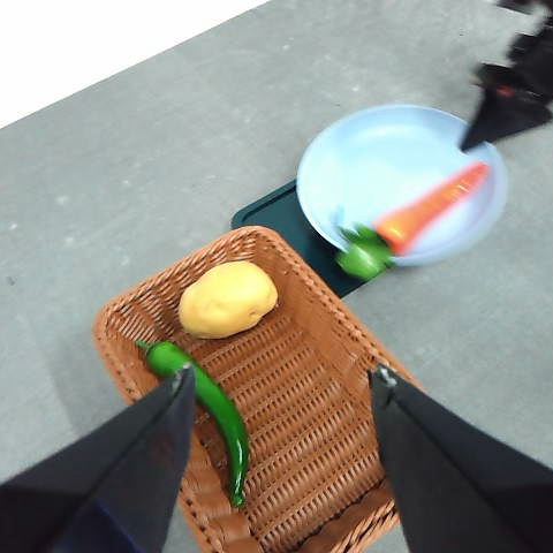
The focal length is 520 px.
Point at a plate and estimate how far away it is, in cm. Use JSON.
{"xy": [379, 158], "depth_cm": 63.9}
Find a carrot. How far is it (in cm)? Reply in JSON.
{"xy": [402, 225], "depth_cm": 54.4}
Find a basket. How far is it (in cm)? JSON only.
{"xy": [294, 371], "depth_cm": 48.3}
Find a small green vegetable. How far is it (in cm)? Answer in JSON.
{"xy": [166, 357], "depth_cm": 47.1}
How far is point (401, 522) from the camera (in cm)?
11.0
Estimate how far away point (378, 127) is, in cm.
65.3
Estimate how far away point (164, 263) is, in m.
0.590
